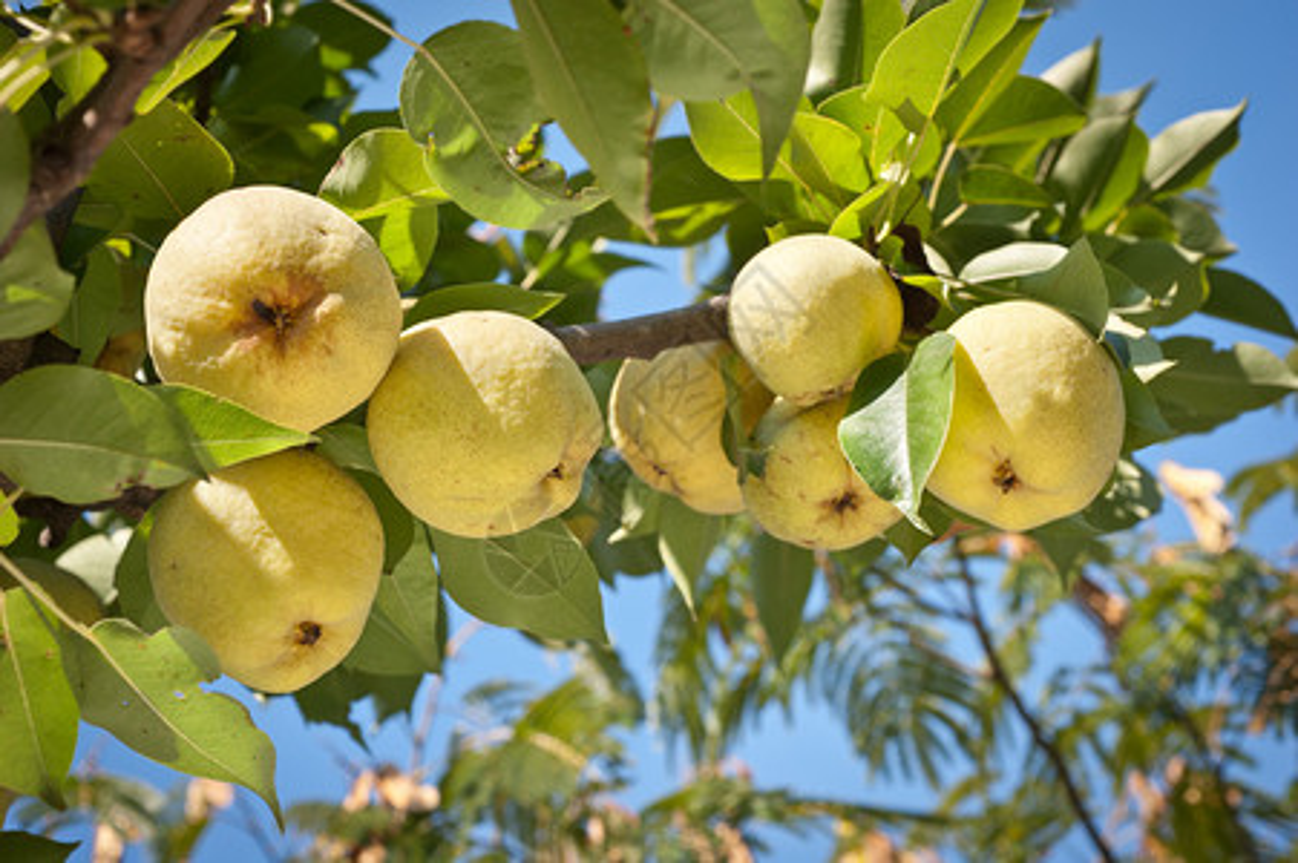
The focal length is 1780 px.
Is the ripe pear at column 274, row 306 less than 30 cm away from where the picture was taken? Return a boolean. False
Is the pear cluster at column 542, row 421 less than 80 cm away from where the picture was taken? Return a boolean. True
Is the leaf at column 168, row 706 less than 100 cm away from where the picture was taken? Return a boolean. True
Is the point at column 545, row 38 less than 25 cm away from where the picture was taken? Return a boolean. False
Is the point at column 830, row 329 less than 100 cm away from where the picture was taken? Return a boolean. True
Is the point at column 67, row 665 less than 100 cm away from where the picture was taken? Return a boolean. True
